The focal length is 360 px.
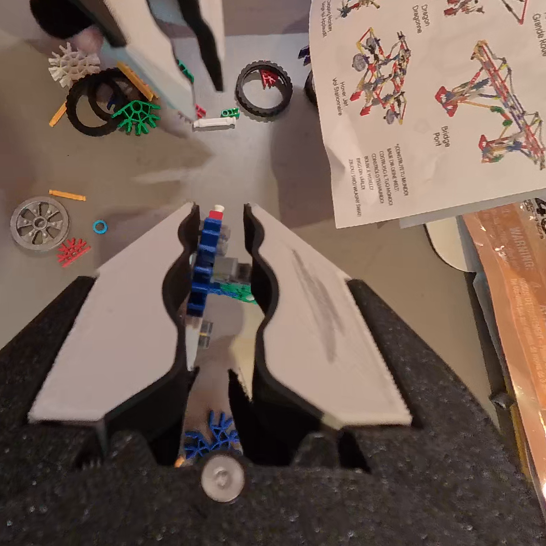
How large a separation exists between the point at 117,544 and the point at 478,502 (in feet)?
0.166

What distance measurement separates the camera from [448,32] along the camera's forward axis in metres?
0.169

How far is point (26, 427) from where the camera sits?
5.8 centimetres

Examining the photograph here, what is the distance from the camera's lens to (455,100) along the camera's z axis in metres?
0.168

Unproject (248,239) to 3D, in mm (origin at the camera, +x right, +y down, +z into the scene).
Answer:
(-10, -13, 136)

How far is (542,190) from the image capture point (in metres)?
0.163

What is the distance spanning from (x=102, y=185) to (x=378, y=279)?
215 millimetres

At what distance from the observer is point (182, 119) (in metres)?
0.267

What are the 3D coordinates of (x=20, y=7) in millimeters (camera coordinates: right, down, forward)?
(-202, -212, 249)

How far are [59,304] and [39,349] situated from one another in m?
0.013

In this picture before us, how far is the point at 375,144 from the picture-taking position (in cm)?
18.5

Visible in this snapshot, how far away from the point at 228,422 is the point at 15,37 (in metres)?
0.327

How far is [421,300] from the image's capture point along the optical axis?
0.288 m

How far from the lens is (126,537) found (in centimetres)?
4.6

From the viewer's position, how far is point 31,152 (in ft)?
0.783

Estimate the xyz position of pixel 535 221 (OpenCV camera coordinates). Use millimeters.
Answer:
(194, -42, 302)
